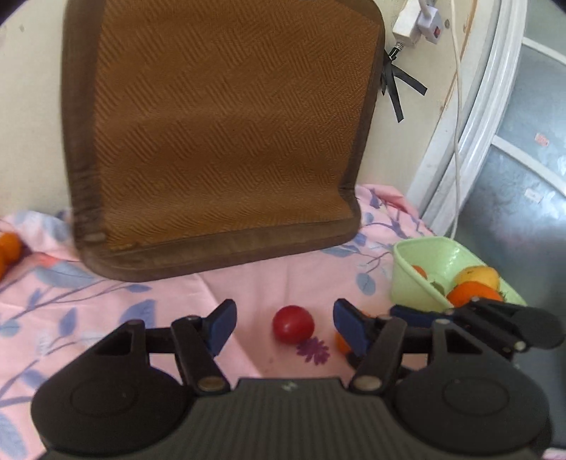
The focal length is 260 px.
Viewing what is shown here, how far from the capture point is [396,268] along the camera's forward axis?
9.38 inches

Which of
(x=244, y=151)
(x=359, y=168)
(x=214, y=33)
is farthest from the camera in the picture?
(x=359, y=168)

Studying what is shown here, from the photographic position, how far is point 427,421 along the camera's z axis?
0.142 ft

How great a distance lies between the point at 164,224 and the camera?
0.242 m

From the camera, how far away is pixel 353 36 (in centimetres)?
23.9

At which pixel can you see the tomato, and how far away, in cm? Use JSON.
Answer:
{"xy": [293, 325], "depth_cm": 17.1}

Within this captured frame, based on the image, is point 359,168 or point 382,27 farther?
point 359,168

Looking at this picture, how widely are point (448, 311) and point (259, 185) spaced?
0.800 feet

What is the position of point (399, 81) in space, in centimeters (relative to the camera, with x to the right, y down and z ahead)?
(18.3, -26.9, 34.9)

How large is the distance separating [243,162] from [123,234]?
14.9 cm

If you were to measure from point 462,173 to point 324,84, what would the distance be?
382mm

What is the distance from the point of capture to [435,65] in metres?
0.364

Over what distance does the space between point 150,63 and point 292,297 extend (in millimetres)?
244

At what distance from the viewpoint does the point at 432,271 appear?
1.048 ft

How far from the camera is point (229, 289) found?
0.211 meters

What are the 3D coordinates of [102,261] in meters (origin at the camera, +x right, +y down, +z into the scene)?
(-0.162, 0.016, 0.187)

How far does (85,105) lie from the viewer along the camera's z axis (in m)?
0.154

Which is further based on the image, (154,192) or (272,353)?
(154,192)
